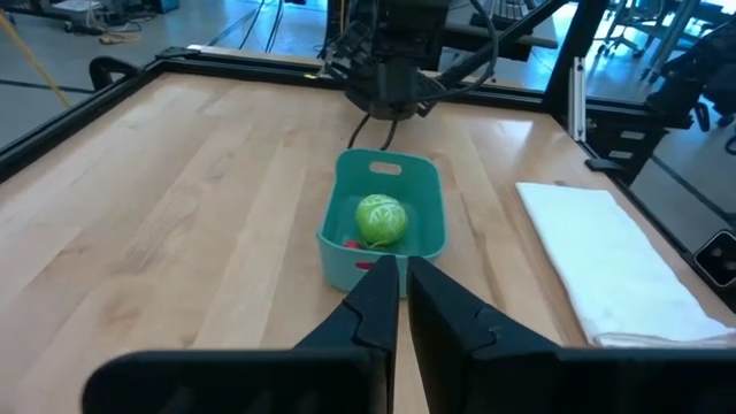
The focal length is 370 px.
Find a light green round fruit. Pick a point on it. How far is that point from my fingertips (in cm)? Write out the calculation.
Where the fingertips would meet: at (405, 276), depth ≈ 11.0 cm
Light green round fruit: at (382, 219), depth ≈ 33.0 cm
Forward = object depth − fingertip depth = 33.0 − 11.0 = 22.0 cm
Right of the fingertips ≈ 0.0 cm
Down from the fingertips ≈ -1.2 cm
Straight-line distance = √(forward² + right² + down²) = √(22.0² + 0.0² + (-1.2)²) = 22.0 cm
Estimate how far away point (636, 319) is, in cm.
30.3
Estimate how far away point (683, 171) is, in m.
2.381
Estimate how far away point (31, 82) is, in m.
2.405
